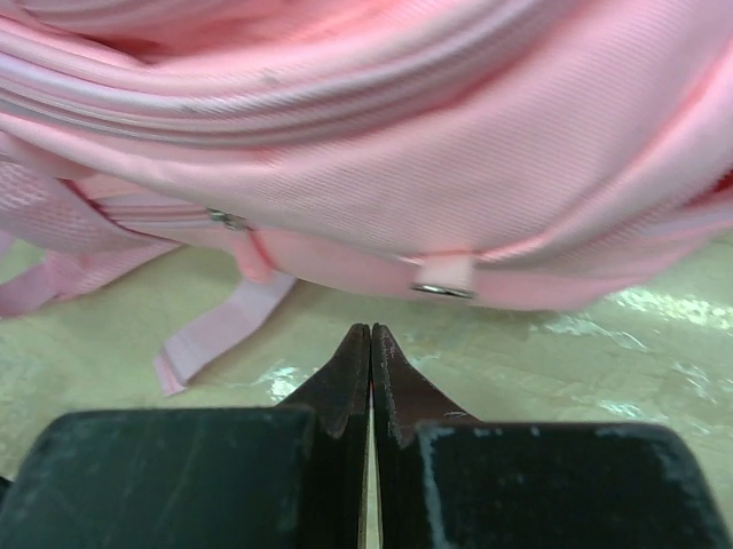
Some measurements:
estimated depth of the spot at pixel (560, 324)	214 mm
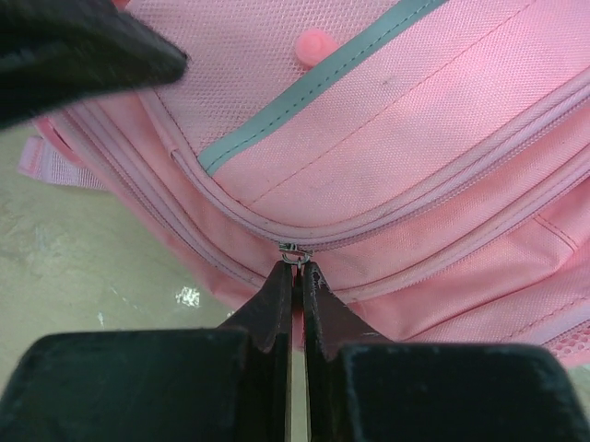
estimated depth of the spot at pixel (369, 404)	30 mm
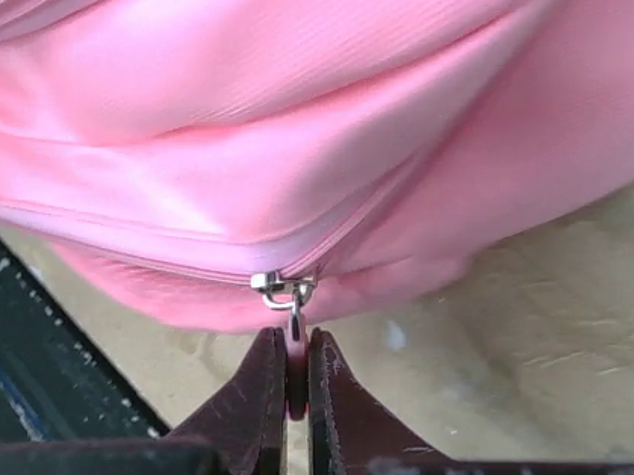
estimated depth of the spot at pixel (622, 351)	166 mm
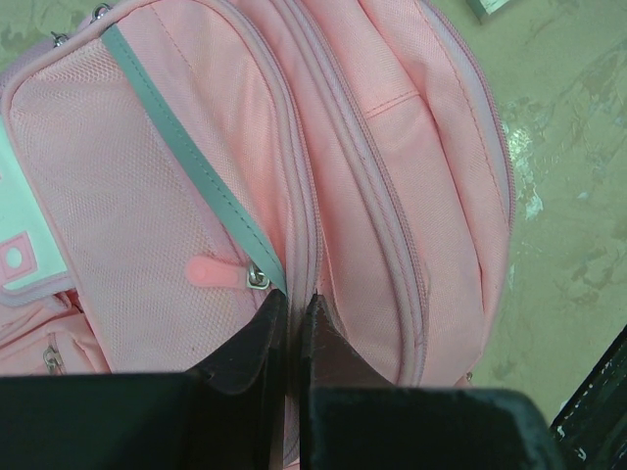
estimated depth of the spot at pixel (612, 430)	365 mm
